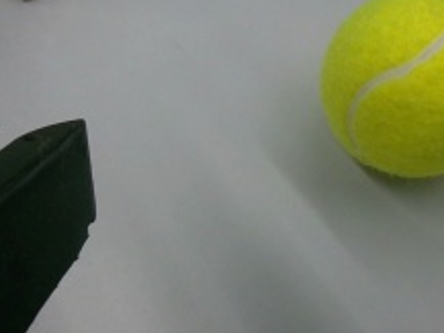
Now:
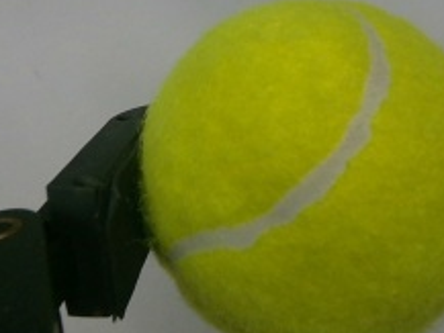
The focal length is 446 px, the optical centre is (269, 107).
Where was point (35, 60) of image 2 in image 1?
[179, 37]
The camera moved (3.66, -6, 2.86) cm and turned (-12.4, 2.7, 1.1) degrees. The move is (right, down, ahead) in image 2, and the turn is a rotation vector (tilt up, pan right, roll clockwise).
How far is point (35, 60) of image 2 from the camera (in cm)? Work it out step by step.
In image 1: (179, 37)
Lens distortion: small
With the camera's turn undone = (179, 37) rotated by (12.4, -2.7, -1.1) degrees = (148, -66)
Shift in y = -66 - 60 = -126 px
Pixels from centre = -66 - 107 = -173 px
Depth = (focal length · move down - pixels from centre · move ahead) / shift = (446 · (-6) - (-173) · 2.86) / (-126) = (-2676 - (-494.78)) / (-126) = -2181.22 / (-126) = 17.3 cm
